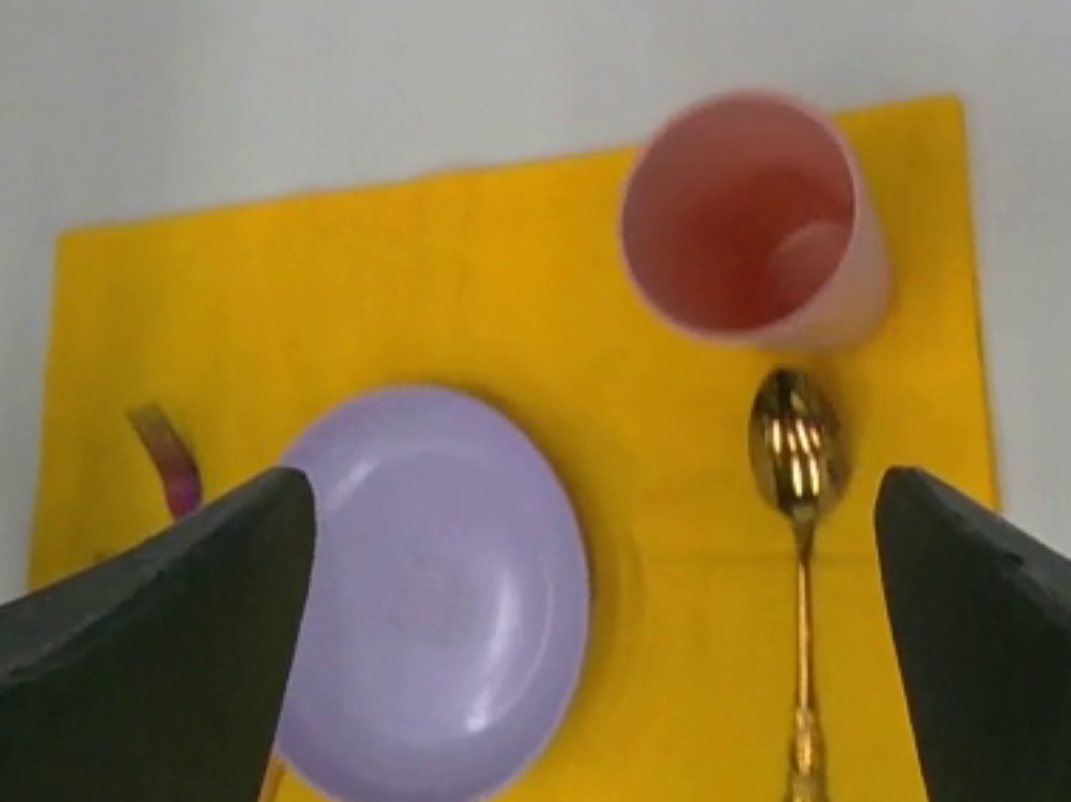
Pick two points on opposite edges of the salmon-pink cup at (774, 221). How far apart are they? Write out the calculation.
Real size ≈ 8.9 cm
Edges: (621, 221), (876, 221)
Apparent size = 876 - 621 = 255 px
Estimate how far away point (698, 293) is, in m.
0.423
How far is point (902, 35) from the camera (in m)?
0.494
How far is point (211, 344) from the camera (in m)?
0.627
